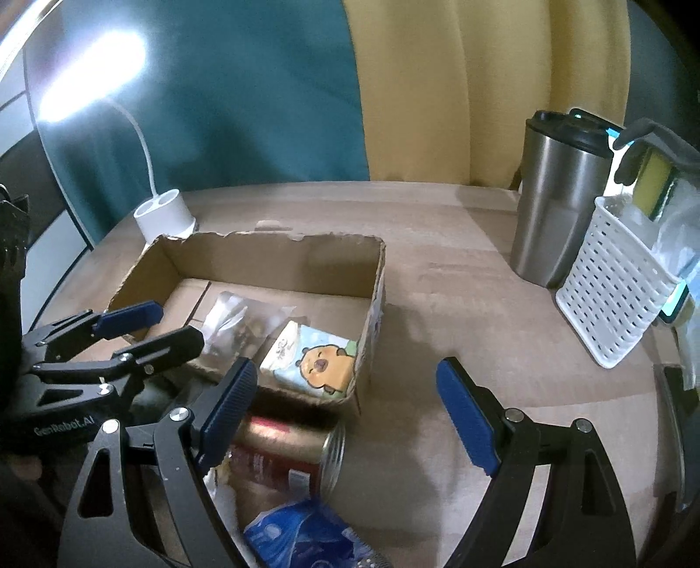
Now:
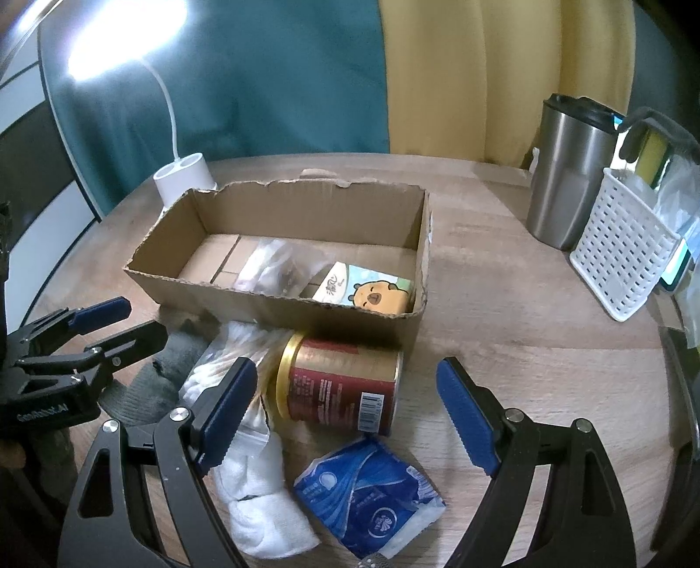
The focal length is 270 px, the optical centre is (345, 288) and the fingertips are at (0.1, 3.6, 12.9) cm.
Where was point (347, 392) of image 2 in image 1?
[276, 467]
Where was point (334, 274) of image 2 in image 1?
[285, 336]
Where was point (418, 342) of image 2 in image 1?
[369, 407]
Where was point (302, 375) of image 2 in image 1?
[239, 447]
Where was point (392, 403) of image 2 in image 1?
[318, 481]
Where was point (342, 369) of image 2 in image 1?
[273, 446]
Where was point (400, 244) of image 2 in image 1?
[360, 295]
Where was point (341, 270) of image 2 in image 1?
[292, 331]
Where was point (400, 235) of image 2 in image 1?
[358, 287]
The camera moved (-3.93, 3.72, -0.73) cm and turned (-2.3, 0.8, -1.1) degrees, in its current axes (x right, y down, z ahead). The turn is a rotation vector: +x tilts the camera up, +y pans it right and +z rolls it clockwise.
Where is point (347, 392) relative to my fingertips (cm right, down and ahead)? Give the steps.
In image 1: (276, 467)
Lens distortion: too large to triangulate
Depth ≈ 12.4 cm
Right of the camera ≈ 0.1 cm
Down from the camera ≈ 5.0 cm
From the fingertips = (right, down, depth) - fingertips = (0.1, 5.0, 12.4) - (0.1, 3.6, 12.9) = (0.0, 1.4, -0.5) cm
Between the fingers? maybe
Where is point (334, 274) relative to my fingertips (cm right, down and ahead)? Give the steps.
In image 1: (285, 336)
Lens distortion: small
Without the rotation = (285, 336) rotated by (2.3, -0.8, 1.1) degrees = (281, 324)
Disparity in x = 281 - 334 = -53 px
Pixels from centre = 281 - 345 = -64 px
Depth = (focal length × move right - pixels from centre × move ahead) / disparity = (270 × (-3.93) - (-64) × (-0.73)) / (-53) = (-1061.1 - 46.72) / (-53) = -1107.82 / (-53) = 20.9 cm
Right of the camera = (x - centre x) × depth / focal length = (334 - 345) × 20.9 / 270 = -0.9 cm
Down from the camera = (y - centre y) × depth / focal length = (274 - 288) × 20.9 / 270 = -1.1 cm
From the fingertips = (right, down, depth) - fingertips = (-0.9, -1.1, 20.9) - (0.1, 3.6, 12.9) = (-1.0, -4.7, 8.0) cm
Between the fingers? no
